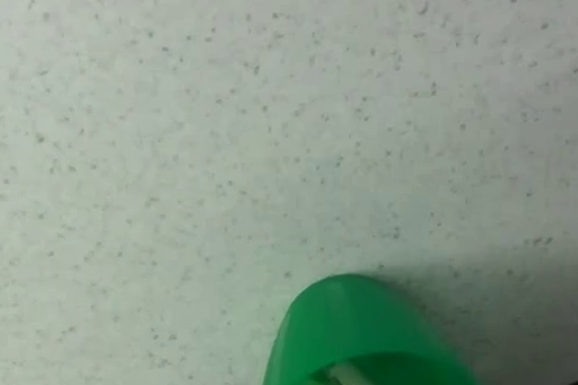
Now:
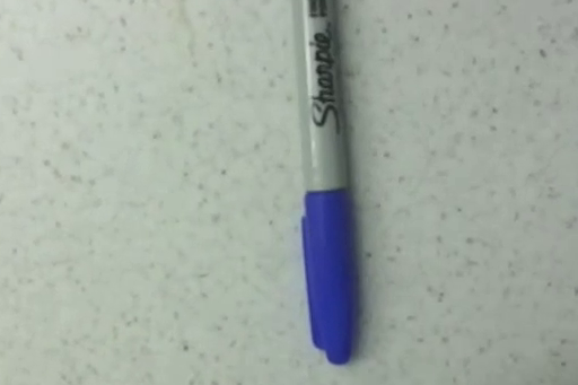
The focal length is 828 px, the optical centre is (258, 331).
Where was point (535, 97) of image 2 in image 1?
out of view
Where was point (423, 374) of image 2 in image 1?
[248, 146]
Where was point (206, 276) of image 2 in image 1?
[46, 77]
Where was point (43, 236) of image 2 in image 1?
out of view
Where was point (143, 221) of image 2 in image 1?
out of view
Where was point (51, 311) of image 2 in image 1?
out of view
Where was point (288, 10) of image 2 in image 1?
out of view
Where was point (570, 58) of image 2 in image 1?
out of view
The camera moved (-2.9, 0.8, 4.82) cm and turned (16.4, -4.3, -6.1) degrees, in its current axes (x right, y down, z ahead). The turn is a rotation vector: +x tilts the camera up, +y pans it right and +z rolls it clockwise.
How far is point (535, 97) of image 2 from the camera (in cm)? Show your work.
In image 1: out of view, so can't triangulate
Depth by eye ≈ 23.1 cm
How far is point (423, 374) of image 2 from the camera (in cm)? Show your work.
In image 1: (248, 146)
Lens distortion: small
Without the rotation = (248, 146) rotated by (-16.4, 4.3, 6.1) degrees = (317, 389)
Parallax in x = 317 - 423 = -106 px
Pixels from centre = 317 - 258 = 59 px
Depth = (focal length · move right - pixels from centre · move ahead) / parallax = (828 · (-2.9) - 59 · 4.82) / (-106) = (-2401.2 - 284.38) / (-106) = -2685.58 / (-106) = 25.3 cm
